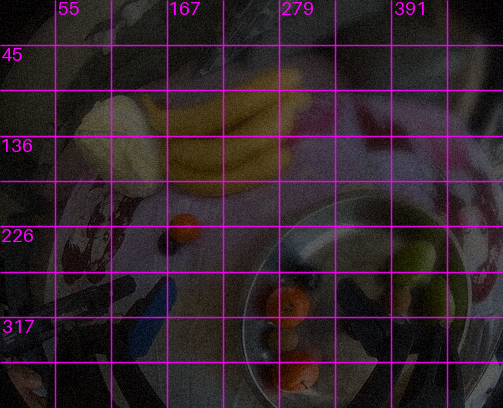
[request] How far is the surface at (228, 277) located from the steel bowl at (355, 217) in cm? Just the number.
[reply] 14.3
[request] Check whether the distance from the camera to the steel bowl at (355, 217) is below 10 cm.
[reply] nope
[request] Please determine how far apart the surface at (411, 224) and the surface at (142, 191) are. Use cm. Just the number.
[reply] 33.6
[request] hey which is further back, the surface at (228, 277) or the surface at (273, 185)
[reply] surface at (273, 185)
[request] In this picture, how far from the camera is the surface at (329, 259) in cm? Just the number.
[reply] 17.5
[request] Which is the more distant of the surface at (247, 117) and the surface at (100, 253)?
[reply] surface at (100, 253)
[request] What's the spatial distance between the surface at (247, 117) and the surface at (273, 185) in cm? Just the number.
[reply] 8.6
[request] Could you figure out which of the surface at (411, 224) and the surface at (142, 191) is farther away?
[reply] surface at (142, 191)
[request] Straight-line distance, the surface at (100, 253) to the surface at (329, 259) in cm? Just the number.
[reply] 36.9
